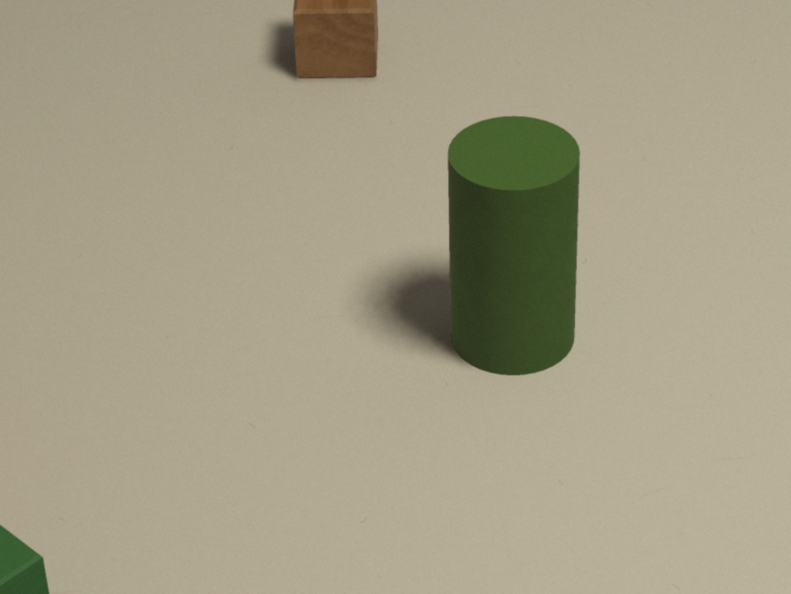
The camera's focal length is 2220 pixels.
The block located at (335, 38) is how far from the camera?
Options: 196.7 cm | 96.3 cm

96.3 cm

The cylinder located at (512, 243) is how far from the camera?
Options: 48.0 cm | 125.5 cm | 29.7 cm | 77.6 cm

77.6 cm

The spot at (569, 143) is how far from the camera?
Options: 36.2 cm | 78.4 cm | 16.7 cm

78.4 cm

